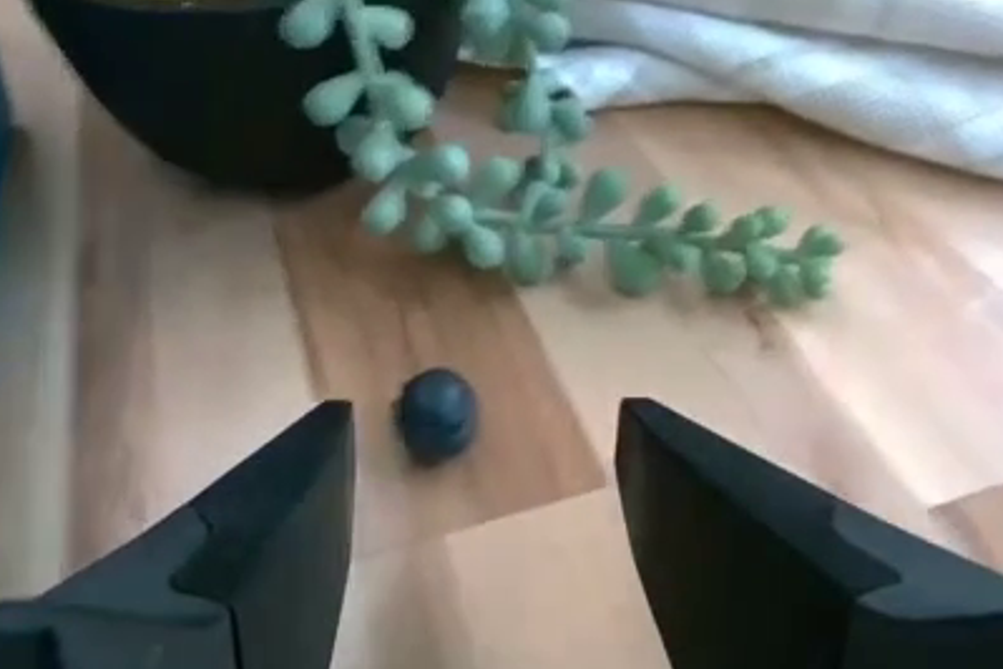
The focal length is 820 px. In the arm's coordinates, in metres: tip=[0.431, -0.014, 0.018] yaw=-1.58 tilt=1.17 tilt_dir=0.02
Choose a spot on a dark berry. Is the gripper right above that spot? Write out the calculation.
Dark berry: pixel (438, 411)
Where the gripper would land: (502, 541)
Gap right in the image ≈ -0.009 m
Gap up in the image ≈ 0.017 m
Image right, in the arm's axes = (cos(yaw), sin(yaw)) = (cos(-1.58), sin(-1.58)) = (-0.009, -1.000)
Image up, in the arm's axes = (-sin(yaw), cos(yaw)) = (1.000, -0.009)
Move = gap right × image right + gap up × image up = -0.009 × (-0.009, -1.000) + 0.017 × (1.000, -0.009) = (0.017, 0.009) m
New position = tip + move = (0.431, -0.014) + (0.017, 0.009) = (0.448, -0.005) m
Length of the move = √(0.017² + 0.009²) = 0.019 m
Lined up (within 0.02 m)? 0.019 < 0.02, so yes
